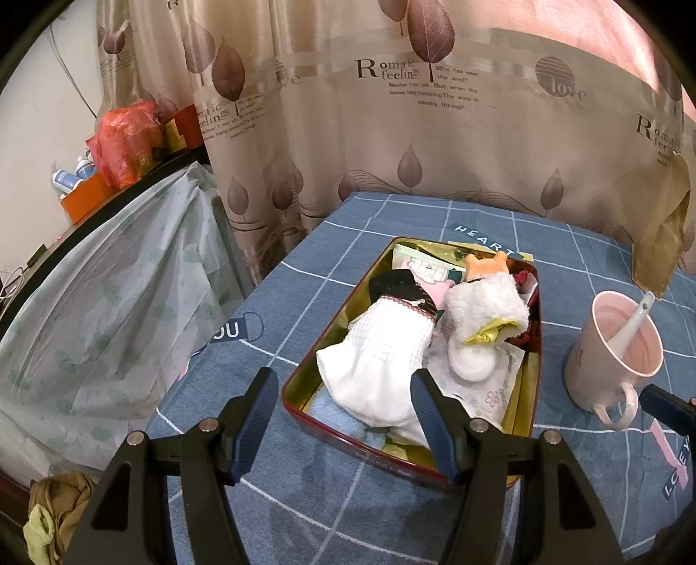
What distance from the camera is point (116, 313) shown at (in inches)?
17.54

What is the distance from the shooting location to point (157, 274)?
1.742 feet

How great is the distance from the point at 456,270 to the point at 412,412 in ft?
0.612

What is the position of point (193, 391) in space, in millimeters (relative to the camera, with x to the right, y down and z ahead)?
(-156, 96, 235)

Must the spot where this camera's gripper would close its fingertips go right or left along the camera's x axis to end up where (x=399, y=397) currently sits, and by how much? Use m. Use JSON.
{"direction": "right", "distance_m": 0.035}

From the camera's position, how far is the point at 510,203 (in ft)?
1.382

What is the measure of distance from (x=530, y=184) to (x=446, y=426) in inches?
19.96

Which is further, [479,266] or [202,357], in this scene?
[202,357]

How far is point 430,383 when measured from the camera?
100mm

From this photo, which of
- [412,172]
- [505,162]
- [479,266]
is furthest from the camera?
[412,172]

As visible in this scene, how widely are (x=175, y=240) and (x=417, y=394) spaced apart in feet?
2.164

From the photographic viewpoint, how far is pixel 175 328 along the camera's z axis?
0.582 metres

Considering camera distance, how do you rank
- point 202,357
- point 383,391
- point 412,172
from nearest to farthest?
1. point 383,391
2. point 202,357
3. point 412,172

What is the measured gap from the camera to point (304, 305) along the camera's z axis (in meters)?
0.314

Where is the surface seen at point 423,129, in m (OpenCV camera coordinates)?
(0.146, -0.308, 0.397)

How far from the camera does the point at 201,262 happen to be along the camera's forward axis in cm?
60.5

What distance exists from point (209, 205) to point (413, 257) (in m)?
0.554

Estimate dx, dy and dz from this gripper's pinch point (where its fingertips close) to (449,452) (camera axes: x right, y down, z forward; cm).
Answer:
(3.3, 1.2, -6.3)

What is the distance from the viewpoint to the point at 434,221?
42.3 cm

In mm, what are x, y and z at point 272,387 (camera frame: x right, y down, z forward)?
(-30, 37, 107)

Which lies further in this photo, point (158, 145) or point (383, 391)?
point (158, 145)

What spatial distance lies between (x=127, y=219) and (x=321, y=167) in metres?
0.462

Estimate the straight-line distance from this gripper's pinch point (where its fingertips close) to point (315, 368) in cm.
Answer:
8.3

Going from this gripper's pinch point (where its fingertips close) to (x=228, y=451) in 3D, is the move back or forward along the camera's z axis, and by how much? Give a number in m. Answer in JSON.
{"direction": "back", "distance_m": 0.067}

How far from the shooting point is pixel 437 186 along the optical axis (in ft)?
1.531

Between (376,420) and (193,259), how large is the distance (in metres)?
0.608

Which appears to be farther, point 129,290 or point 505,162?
point 129,290
